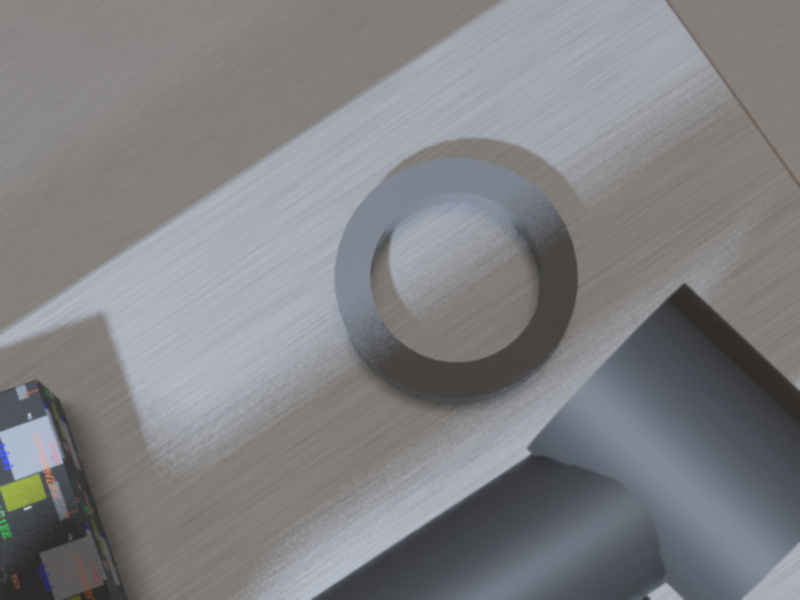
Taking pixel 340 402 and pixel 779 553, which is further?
pixel 340 402

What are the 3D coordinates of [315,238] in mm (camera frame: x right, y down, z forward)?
(-38, -28, 1159)

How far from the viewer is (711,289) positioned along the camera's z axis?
1.156 m

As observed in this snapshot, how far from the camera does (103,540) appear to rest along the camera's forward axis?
111.7 centimetres

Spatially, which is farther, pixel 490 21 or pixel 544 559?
pixel 490 21

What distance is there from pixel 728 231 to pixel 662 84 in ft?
0.243

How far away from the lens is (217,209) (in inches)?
45.71

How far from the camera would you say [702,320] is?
0.673m

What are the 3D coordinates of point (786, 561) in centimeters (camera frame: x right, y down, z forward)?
(17.1, 11.6, 113.7)

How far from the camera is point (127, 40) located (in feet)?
6.440

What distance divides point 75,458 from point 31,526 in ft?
0.209

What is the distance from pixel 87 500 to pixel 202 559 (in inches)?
2.45

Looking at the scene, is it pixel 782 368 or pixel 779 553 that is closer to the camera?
pixel 779 553

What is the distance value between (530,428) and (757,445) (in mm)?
490

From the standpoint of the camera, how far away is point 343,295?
1131 mm

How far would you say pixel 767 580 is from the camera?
44.73 inches

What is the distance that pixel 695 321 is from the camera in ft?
2.200

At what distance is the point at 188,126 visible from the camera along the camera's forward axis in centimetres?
195.3

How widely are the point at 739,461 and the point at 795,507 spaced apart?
0.018 m

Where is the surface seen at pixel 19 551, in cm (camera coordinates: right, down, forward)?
(-15.8, 10.4, 106.2)

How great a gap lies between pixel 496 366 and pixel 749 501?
0.474 metres
